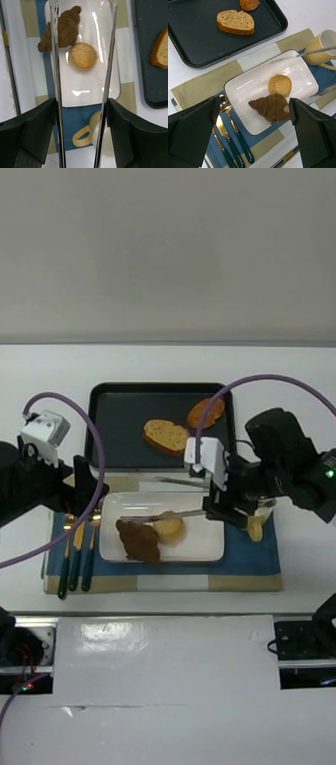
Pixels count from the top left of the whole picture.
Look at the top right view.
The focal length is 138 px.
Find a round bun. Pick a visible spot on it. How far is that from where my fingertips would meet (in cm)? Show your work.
Where the fingertips would meet: pixel (253, 100), depth ≈ 14.9 cm
Round bun: pixel (280, 85), depth ≈ 35.7 cm
Forward = object depth - fingertip depth = 35.7 - 14.9 = 20.8 cm
Right of the fingertips ≈ 6.1 cm
Down from the fingertips ≈ -1.7 cm
Distance = sqrt(forward^2 + right^2 + down^2) = sqrt(20.8^2 + 6.1^2 + (-1.7)^2) = 21.7 cm
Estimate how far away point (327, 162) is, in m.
0.075
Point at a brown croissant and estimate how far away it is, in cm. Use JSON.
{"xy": [270, 106], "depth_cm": 32.1}
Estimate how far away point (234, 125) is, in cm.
34.5
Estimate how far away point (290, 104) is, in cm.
15.5
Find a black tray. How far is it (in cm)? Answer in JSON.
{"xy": [189, 42], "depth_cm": 37.1}
